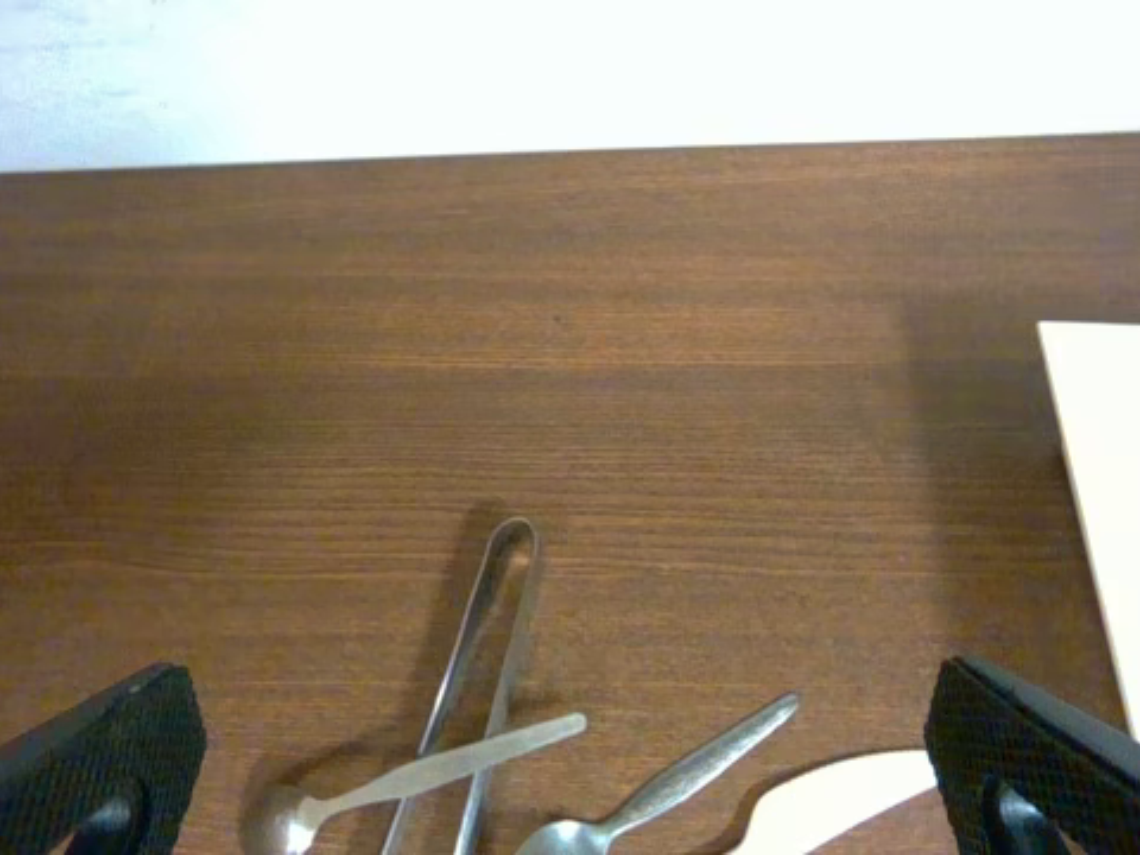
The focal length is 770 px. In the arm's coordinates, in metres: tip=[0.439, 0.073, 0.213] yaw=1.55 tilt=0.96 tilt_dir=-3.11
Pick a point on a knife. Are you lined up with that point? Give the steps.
Knife: pixel (841, 803)
Spot straight below the gripper: (611, 800)
Gap right in the picture ~ 0.084 m
Gap up in the picture ~ -0.001 m
Picture right, in the arm's axes = (cos(yaw), sin(yaw)) = (cos(1.55), sin(1.55)) = (0.021, 1.000)
Picture up, in the arm's axes = (-sin(yaw), cos(yaw)) = (-1.000, 0.021)
Move = gap right * picture right + gap up * picture up = 0.084 * (0.021, 1.000) + (-0.001) * (-1.000, 0.021) = (0.003, 0.084) m
Target = tip + move = (0.439, 0.073) + (0.003, 0.084) = (0.442, 0.157) m
Length of the move = sqrt(0.003**2 + 0.084**2) = 0.084 m
Lined up (within 0.02 m)? 0.084 >= 0.02, so no
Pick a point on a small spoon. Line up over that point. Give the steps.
Small spoon: pixel (431, 777)
Spot straight below the gripper: (611, 800)
Gap right in the picture ~ -0.065 m
Gap up in the picture ~ 0.007 m
Picture right, in the arm's axes = (cos(yaw), sin(yaw)) = (cos(1.55), sin(1.55)) = (0.021, 1.000)
Picture up, in the arm's axes = (-sin(yaw), cos(yaw)) = (-1.000, 0.021)
Move = gap right * picture right + gap up * picture up = -0.065 * (0.021, 1.000) + 0.007 * (-1.000, 0.021) = (-0.008, -0.065) m
Target = tip + move = (0.439, 0.073) + (-0.008, -0.065) = (0.431, 0.008) m
Length of the move = sqrt((-0.008)**2 + (-0.065)**2) = 0.065 m
Lined up to begin with (within 0.02 m)? 0.065 >= 0.02, so no
